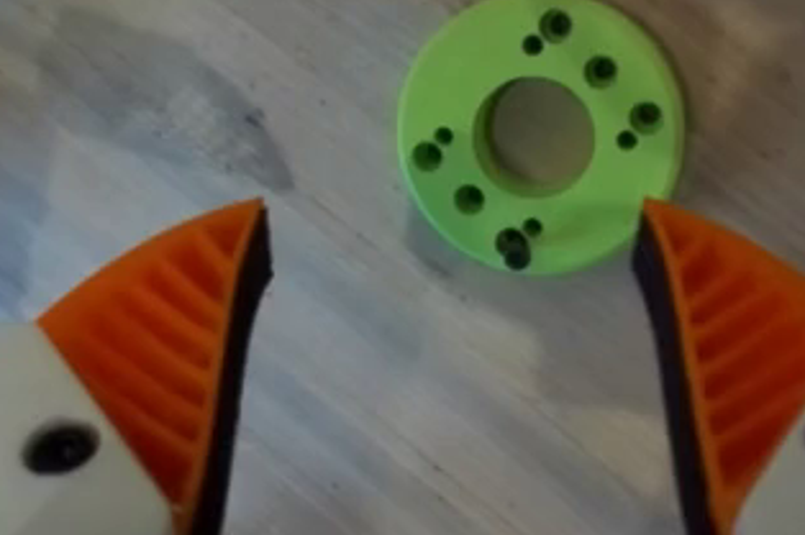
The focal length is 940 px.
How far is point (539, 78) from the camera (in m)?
0.297
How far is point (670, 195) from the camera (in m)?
0.297
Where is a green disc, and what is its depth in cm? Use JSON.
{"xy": [529, 229], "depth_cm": 30.0}
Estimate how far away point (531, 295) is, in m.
0.318
